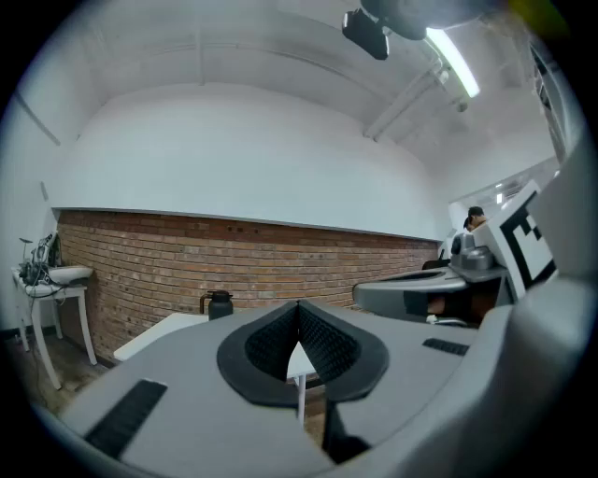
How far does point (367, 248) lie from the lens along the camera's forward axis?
1.31 meters

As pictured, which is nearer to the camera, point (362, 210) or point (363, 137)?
point (362, 210)

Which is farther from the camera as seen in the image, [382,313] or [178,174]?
[178,174]

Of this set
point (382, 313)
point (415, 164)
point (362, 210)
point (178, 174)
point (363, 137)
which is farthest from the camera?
point (415, 164)

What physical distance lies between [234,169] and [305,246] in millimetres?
780

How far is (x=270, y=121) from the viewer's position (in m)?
1.06

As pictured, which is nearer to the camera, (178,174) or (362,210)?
(178,174)

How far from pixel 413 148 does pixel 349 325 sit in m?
3.30

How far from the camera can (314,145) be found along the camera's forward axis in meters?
1.17

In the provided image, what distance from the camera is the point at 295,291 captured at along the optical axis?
1.01 metres

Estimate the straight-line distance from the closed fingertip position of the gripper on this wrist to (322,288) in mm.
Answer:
1056

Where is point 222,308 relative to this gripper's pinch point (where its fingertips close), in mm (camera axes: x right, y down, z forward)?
(-387, 317, 515)

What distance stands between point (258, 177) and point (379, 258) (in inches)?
53.96

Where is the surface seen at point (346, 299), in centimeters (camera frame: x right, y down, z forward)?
(42.4, 54.8, 112.6)

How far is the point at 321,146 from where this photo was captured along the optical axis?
1199 millimetres

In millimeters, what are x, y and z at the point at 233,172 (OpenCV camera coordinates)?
(-445, -446, 881)

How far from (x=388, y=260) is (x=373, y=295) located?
160.6 cm

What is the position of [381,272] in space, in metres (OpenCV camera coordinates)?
(0.879, 0.376, 1.317)

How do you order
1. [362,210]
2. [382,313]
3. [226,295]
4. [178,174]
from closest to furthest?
[382,313]
[226,295]
[178,174]
[362,210]

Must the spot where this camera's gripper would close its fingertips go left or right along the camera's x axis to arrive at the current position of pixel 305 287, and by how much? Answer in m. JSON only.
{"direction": "right", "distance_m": 0.052}

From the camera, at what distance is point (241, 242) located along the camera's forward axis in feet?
3.15

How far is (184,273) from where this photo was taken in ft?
2.59

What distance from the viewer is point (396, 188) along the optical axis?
149.3 cm

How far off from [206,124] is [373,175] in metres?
1.68

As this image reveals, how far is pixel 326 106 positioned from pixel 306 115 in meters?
0.49

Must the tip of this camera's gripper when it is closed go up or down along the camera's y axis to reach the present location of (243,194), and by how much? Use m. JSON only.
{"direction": "up", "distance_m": 0.330}

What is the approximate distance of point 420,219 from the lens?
1574 mm
